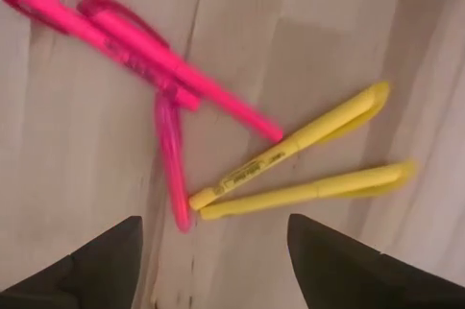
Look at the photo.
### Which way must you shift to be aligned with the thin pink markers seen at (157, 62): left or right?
Left

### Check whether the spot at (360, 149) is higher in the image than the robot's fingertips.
Yes

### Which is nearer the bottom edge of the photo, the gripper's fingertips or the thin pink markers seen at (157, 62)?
The gripper's fingertips

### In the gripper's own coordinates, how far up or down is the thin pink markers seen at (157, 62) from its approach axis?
Up: 2.1 in

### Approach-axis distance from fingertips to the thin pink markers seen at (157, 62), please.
Roughly 3.6 in

